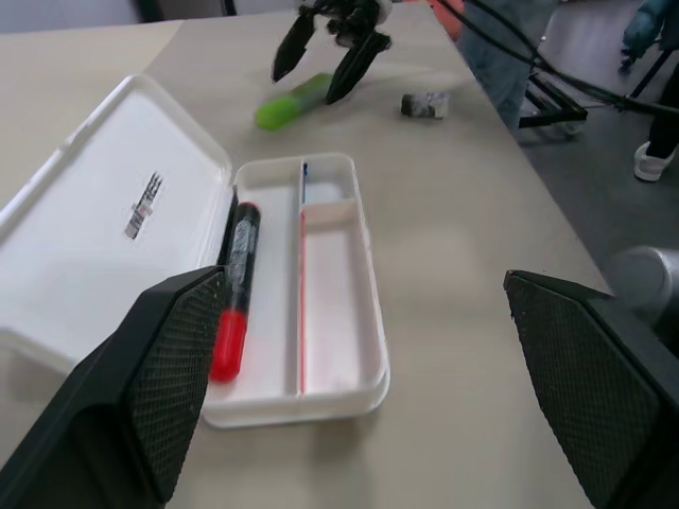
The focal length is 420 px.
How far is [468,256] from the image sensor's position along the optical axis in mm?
230

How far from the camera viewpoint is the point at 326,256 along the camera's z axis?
23.8 cm

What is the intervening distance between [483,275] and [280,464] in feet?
0.45

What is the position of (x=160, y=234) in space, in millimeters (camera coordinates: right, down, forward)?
(-87, -10, 206)

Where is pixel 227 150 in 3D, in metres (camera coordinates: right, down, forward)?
(-0.091, -0.088, 0.345)

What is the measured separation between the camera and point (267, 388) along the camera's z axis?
0.592ft

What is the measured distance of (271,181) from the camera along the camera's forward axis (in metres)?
0.30

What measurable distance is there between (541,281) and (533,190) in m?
0.21

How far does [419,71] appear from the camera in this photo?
0.43 metres

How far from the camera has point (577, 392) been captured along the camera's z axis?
0.07 metres

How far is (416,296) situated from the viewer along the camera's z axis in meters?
0.21

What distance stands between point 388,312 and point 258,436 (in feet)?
0.27

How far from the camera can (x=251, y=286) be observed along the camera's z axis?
0.23m

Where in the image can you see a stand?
(551, 91)

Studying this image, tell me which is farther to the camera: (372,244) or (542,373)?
(372,244)

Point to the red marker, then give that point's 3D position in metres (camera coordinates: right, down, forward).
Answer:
(232, 293), at (-0.050, 0.018, 0.198)

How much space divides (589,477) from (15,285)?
0.16 m

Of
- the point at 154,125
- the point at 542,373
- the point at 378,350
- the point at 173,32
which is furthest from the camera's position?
the point at 173,32

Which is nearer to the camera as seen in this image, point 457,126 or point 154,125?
point 154,125
